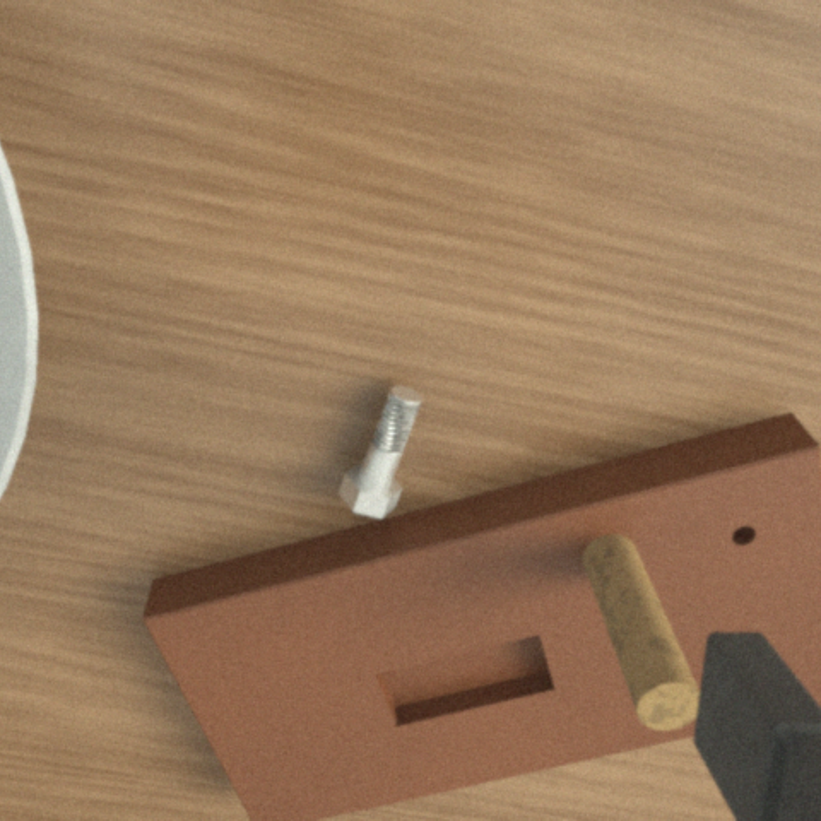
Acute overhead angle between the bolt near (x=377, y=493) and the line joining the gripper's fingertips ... 74°
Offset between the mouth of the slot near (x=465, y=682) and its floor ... 0.005 metres
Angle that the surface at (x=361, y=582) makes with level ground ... 0°
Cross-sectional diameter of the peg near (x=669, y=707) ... 0.010 metres
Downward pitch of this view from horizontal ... 61°
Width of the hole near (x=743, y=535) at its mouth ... 0.004 metres
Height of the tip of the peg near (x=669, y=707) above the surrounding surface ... 0.036 metres
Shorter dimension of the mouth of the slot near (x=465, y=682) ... 0.015 metres
